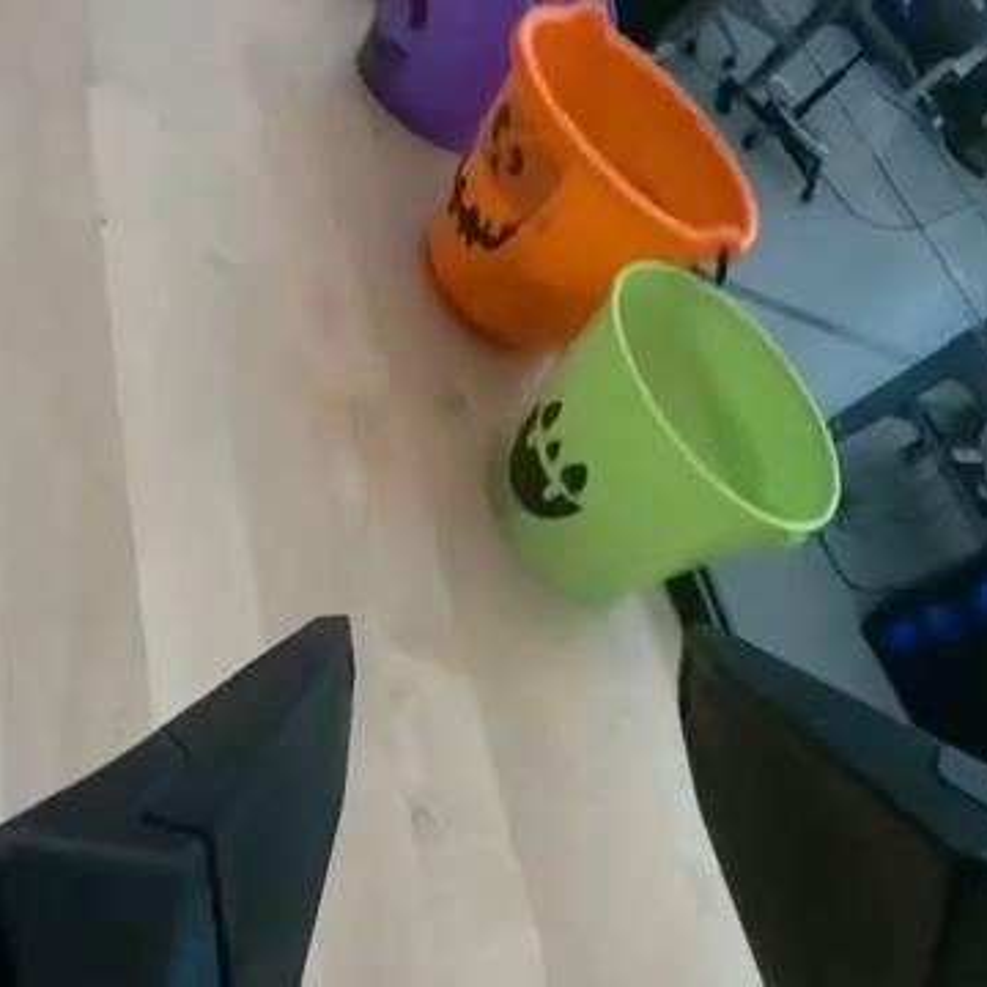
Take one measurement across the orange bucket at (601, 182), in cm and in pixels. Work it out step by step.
Actual span ≈ 17.5 cm
Edges: (428, 235), (693, 103)
Apparent span = √((693 - 428)² + (235 - 103)²) = 296 px
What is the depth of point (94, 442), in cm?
33.7
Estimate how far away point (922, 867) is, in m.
0.061
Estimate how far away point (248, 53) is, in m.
0.527
